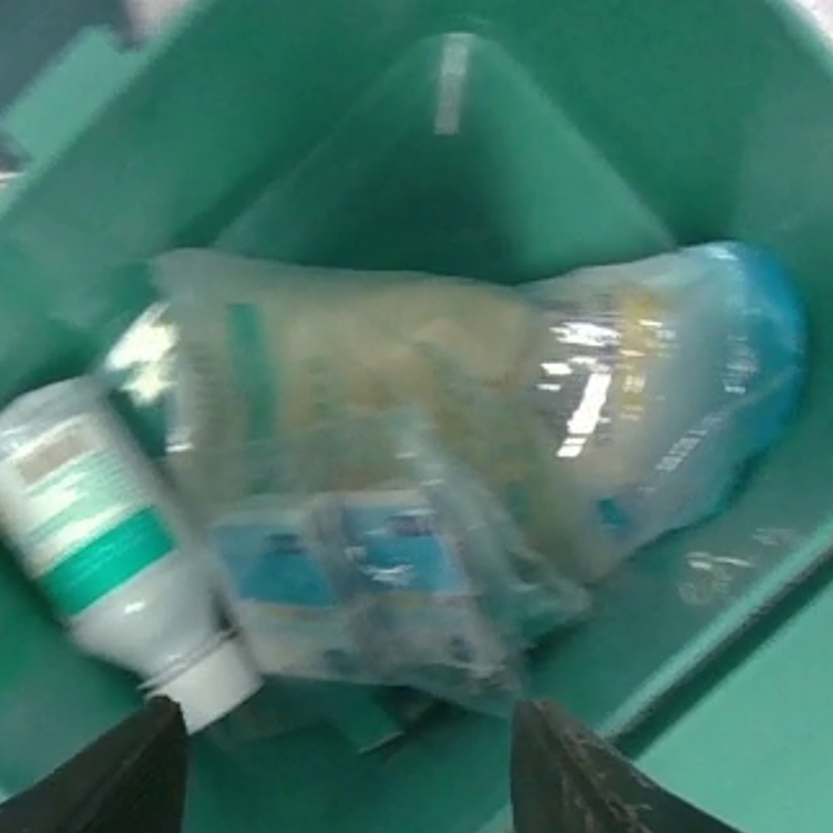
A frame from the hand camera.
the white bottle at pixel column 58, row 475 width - 0.04 metres.
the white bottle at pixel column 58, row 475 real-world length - 0.10 metres.
